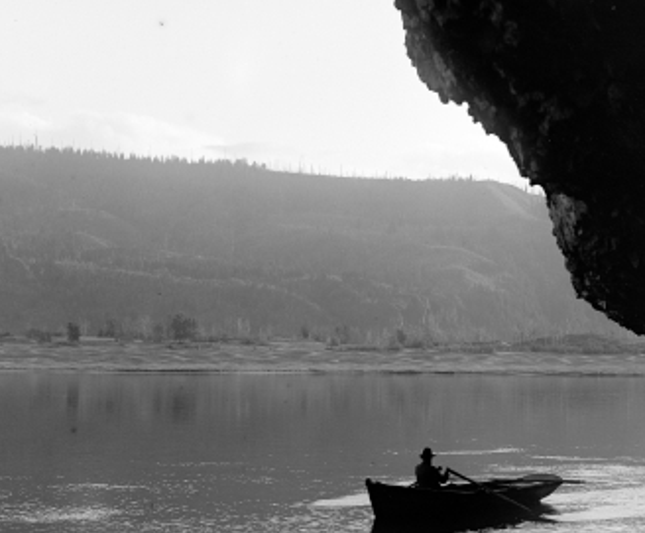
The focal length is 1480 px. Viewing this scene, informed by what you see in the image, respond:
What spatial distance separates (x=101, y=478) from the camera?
47837 mm

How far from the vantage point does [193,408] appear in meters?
77.8

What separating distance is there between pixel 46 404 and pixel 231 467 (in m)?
30.7

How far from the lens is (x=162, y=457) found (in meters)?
54.0

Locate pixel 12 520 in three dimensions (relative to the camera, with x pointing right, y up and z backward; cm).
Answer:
(-788, -648, -3865)

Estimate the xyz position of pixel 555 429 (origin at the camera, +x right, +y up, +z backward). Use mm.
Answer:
(10439, -7321, -65961)

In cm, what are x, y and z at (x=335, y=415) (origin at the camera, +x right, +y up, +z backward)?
(65, -742, -7387)

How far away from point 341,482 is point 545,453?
35.4 ft

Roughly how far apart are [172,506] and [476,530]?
30.8 feet

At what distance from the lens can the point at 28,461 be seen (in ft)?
171

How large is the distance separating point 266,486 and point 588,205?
31.9m

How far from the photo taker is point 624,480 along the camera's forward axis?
45995mm

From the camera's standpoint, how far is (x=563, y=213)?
16.9 metres

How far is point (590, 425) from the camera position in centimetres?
6857

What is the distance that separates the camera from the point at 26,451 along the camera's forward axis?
55127mm

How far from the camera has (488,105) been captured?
46.5 feet
